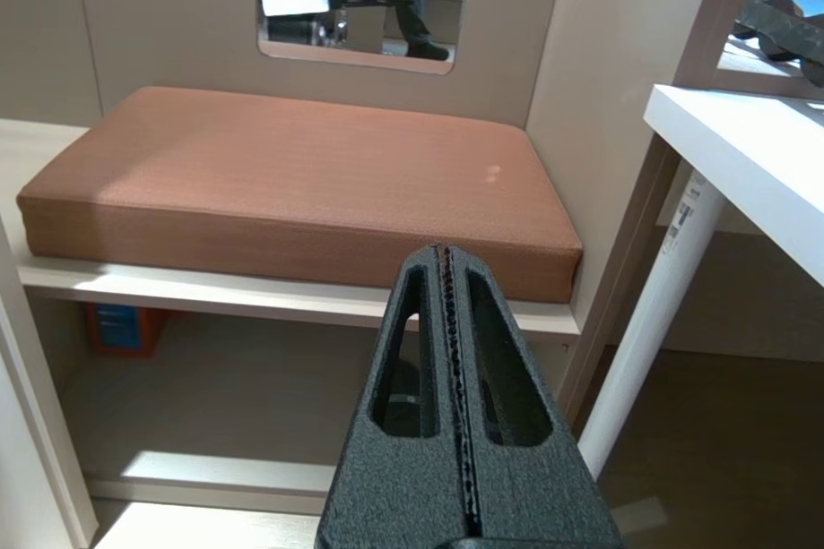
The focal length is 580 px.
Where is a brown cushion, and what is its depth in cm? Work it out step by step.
Position in the image: (294, 175)
Endpoints: (46, 166), (567, 214)
Size in the image = √((567 − 46)² + (214 − 166)²) = 523 px
Actual size ≈ 65.8 cm
Depth = focal length × actual size / size in the image = 580 × 65.8 / 523 = 73.0 cm
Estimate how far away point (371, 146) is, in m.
0.867
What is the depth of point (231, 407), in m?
0.995
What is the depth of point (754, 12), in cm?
59.9
